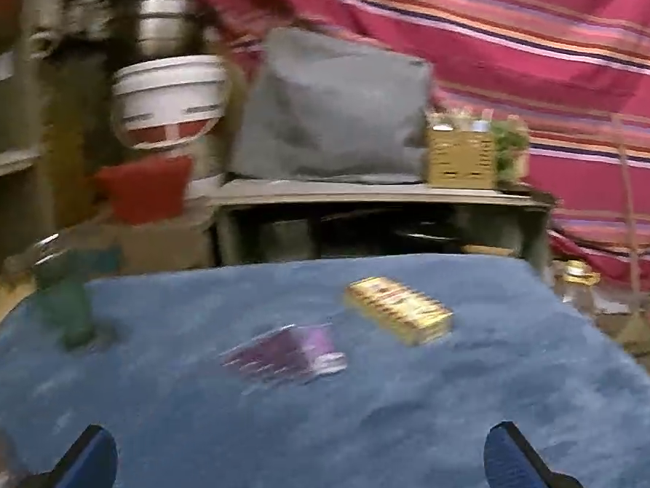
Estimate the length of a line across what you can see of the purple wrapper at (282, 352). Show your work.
Physical size ≈ 11.4 cm
Endpoints: (224, 354), (341, 351)
Size in the image = √((341 - 224)² + (354 - 351)²) = 117 px
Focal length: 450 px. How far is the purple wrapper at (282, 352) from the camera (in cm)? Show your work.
Depth = focal length × physical size / size in the image = 450 × 11.4 / 117 = 43.8 cm
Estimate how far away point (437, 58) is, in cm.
111.2
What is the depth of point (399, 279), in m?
0.57
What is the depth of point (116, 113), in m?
1.06
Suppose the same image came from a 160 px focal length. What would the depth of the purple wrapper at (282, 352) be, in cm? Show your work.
Depth = focal length × physical size / size in the image = 160 × 11.4 / 117 = 15.6 cm
